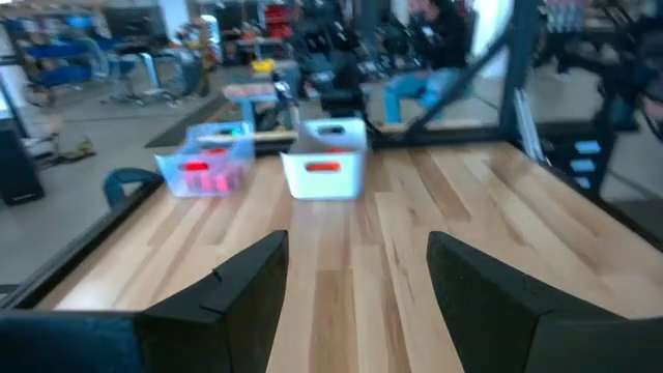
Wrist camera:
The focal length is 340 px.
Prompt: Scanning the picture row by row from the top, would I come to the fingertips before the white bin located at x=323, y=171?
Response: No.

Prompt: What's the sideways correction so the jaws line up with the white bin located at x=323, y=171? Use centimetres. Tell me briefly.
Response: Best guess: 2.8 centimeters left.

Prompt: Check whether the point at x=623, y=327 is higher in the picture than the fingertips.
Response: No.

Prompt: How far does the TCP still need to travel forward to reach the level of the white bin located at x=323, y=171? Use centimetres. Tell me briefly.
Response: 41.7 centimeters or so.

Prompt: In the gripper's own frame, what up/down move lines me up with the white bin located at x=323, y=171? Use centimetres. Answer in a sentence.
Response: It's 10.0 centimeters down.

